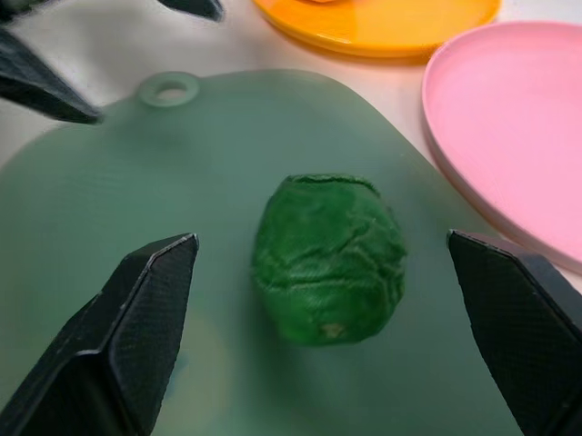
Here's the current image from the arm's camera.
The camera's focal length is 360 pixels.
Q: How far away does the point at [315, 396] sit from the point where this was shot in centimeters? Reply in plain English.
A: 11.8 cm from the camera.
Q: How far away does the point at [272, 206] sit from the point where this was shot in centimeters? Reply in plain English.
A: 12.3 cm from the camera.
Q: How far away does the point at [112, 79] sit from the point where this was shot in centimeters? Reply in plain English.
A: 22.3 cm from the camera.
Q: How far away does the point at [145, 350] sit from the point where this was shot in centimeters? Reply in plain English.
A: 6.7 cm from the camera.
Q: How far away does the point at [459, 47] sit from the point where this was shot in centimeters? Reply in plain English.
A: 24.1 cm from the camera.
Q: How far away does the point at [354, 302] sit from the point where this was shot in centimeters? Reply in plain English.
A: 10.6 cm from the camera.
